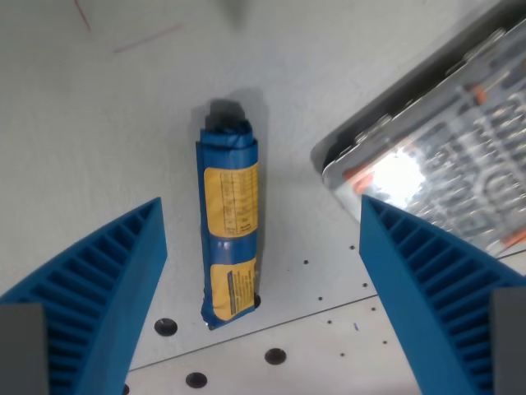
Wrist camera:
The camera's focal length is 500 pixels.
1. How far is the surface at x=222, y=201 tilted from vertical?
74 deg
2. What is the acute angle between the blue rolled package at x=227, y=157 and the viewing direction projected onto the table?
5 deg
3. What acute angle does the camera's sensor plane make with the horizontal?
26 deg
